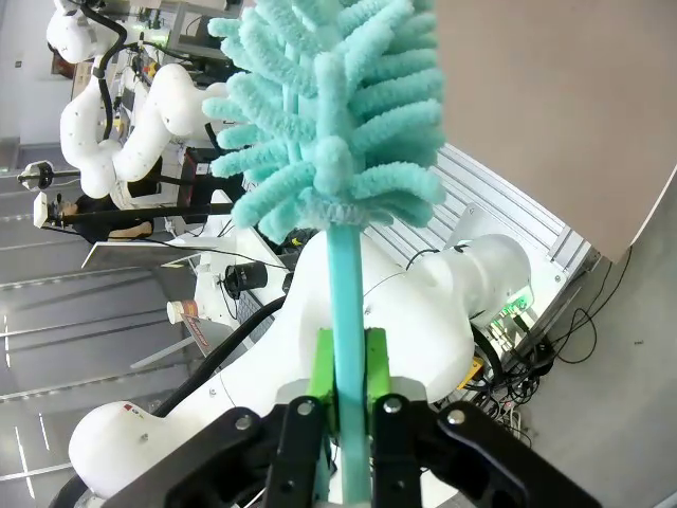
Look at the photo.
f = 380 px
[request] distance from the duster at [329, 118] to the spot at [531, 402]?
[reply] 160 cm
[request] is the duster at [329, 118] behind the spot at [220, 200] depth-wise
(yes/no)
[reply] no
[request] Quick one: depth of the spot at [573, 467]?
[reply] 120 cm
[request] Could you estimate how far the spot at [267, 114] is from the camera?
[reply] 10 cm
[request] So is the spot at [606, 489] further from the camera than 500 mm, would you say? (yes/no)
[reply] yes
